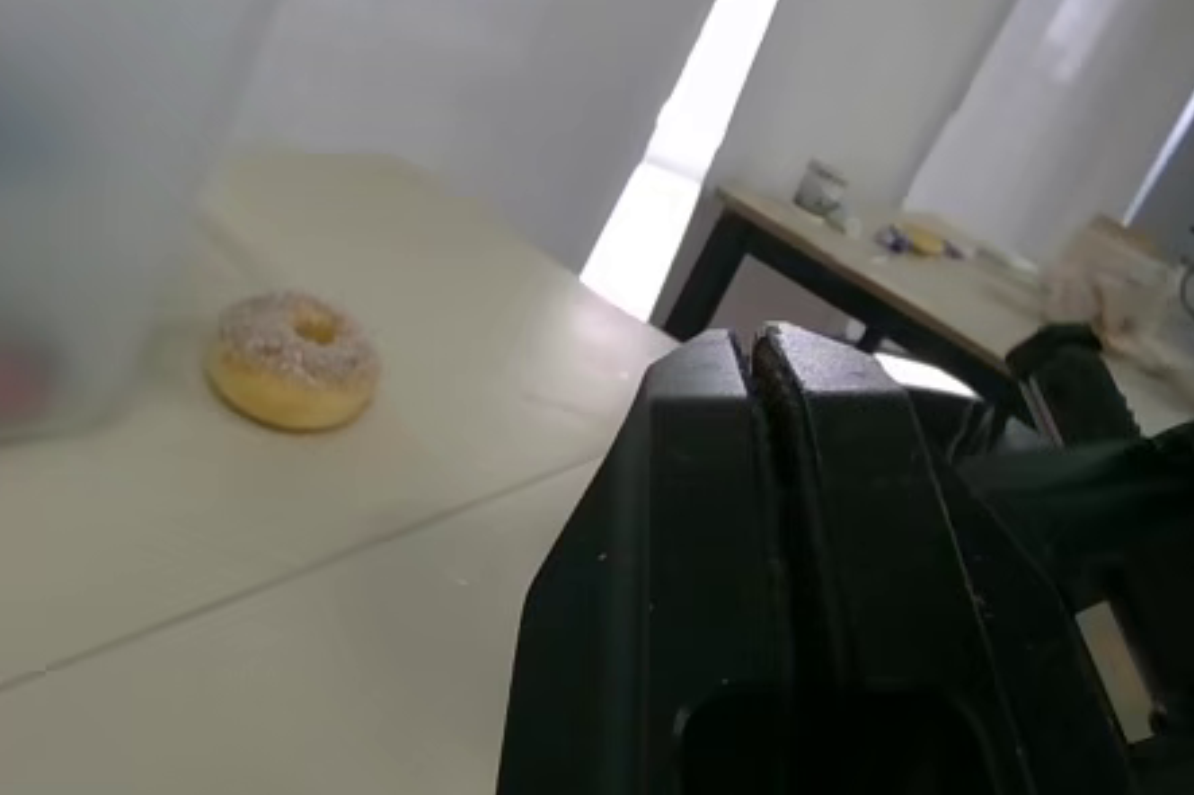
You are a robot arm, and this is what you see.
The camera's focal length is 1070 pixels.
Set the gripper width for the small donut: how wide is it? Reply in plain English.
Side to side, the width of the small donut is about 2.9 in.
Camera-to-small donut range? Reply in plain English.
In camera coordinates, the small donut has a depth of 18.2 in.
